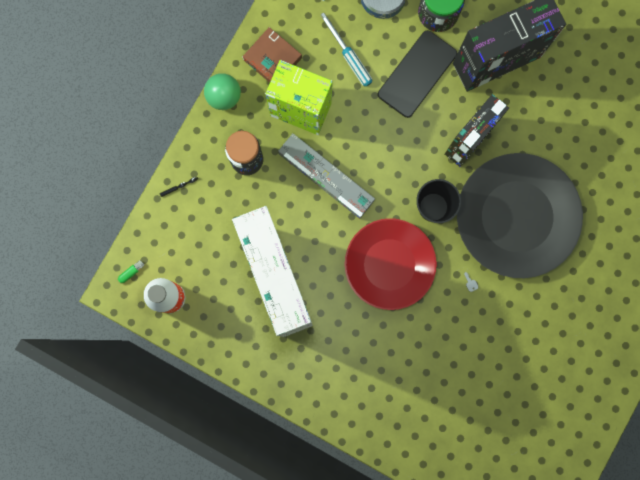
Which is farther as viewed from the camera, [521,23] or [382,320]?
[382,320]

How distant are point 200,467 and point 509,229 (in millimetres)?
1111

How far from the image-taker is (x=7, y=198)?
2.585 meters

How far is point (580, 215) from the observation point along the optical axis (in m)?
1.811

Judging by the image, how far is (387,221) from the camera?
71.27 inches

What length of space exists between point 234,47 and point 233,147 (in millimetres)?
249

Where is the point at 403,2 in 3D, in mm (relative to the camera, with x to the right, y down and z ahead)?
(153, -435, 1841)

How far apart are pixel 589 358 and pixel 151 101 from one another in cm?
135.1

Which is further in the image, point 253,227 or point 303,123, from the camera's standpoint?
point 303,123

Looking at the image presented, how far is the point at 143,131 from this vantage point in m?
2.603

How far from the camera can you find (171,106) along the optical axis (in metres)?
2.609

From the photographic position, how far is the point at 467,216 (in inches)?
71.59

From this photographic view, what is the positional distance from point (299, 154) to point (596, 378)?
66.8cm

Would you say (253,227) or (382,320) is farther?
(382,320)

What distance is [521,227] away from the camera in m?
1.827

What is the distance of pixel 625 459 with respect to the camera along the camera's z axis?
2.518m

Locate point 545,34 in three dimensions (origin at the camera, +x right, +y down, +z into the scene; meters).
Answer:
(0.374, -0.341, 1.668)
